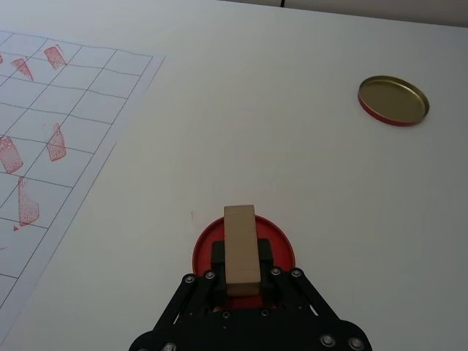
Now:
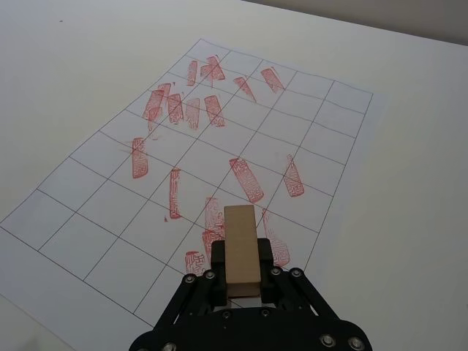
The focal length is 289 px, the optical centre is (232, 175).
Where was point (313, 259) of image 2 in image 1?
[61, 213]
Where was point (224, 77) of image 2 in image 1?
[1, 61]
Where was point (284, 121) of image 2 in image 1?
[59, 94]
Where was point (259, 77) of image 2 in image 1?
[41, 56]
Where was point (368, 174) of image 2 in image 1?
[132, 128]
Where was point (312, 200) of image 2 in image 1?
[72, 161]
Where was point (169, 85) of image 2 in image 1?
out of view
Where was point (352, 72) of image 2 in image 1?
[137, 40]
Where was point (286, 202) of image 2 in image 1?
[45, 167]
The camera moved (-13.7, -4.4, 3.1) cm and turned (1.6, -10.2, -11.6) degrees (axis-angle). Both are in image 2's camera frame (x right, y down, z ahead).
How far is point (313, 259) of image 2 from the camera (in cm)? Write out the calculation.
Match in image 1: (61, 213)
Lens distortion: small
With the camera's turn undone = (61, 213) rotated by (-1.6, 10.2, 11.6) degrees = (119, 190)
Parallax in x = 119 - 313 = -194 px
Pixels from centre = 119 - 232 = -113 px
Depth = (focal length × move right - pixels from centre × move ahead) / parallax = (289 × (-13.7) - (-113) × 3.1) / (-194) = (-3959.3 - (-350.3)) / (-194) = -3609 / (-194) = 18.6 cm
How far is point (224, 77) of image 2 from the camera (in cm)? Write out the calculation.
Match in image 1: (1, 61)
Lens distortion: small
With the camera's turn undone = (1, 61) rotated by (-1.6, 10.2, 11.6) degrees = (100, 48)
Parallax in x = 100 - 224 = -124 px
Pixels from centre = 100 - 232 = -132 px
Depth = (focal length × move right - pixels from centre × move ahead) / parallax = (289 × (-13.7) - (-132) × 3.1) / (-124) = (-3959.3 - (-409.2)) / (-124) = -3550.1 / (-124) = 28.6 cm
